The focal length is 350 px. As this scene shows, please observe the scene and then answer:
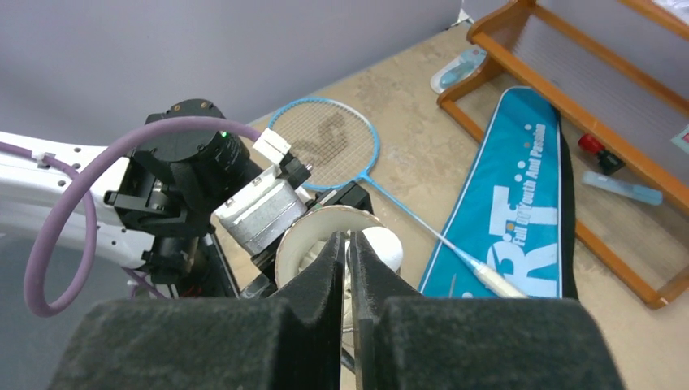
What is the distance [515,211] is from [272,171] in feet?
1.59

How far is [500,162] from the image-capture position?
604mm

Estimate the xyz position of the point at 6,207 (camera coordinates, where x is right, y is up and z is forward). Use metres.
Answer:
(-0.350, -0.007, 0.354)

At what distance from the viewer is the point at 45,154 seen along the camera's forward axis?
0.972ft

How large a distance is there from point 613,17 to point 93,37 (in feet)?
2.55

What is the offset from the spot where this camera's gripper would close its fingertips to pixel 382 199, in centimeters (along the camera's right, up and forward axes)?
(5.8, 1.8, 48.6)

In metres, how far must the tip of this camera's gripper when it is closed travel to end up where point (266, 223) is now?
0.07

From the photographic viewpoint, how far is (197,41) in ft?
1.95

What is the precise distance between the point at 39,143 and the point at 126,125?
0.39 meters

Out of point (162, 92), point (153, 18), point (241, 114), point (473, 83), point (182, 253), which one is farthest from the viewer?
point (241, 114)

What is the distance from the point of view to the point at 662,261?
0.55 metres

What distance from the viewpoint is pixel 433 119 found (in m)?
0.71

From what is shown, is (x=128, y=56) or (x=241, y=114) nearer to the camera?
(x=128, y=56)

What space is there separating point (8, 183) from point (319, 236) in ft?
0.91

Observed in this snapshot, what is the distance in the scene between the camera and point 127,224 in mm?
323

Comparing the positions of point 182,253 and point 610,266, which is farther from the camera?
point 610,266

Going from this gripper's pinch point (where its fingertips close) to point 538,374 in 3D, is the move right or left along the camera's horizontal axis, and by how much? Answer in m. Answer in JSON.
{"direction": "right", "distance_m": 0.018}

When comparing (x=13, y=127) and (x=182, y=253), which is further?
(x=13, y=127)

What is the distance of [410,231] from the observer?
1.982 feet

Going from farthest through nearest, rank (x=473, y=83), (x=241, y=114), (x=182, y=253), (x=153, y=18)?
(x=241, y=114)
(x=473, y=83)
(x=153, y=18)
(x=182, y=253)

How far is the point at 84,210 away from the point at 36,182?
0.04 meters

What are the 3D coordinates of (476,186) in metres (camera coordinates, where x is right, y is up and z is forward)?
(0.213, 0.024, 0.598)

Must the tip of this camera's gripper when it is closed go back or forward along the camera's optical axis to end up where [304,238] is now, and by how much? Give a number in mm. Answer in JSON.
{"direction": "forward", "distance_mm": 47}

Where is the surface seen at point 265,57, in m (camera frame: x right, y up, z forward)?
(-0.167, 0.280, 0.685)

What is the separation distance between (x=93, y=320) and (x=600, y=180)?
709mm

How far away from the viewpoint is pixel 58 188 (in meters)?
0.29

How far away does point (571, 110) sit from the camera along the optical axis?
0.50 metres
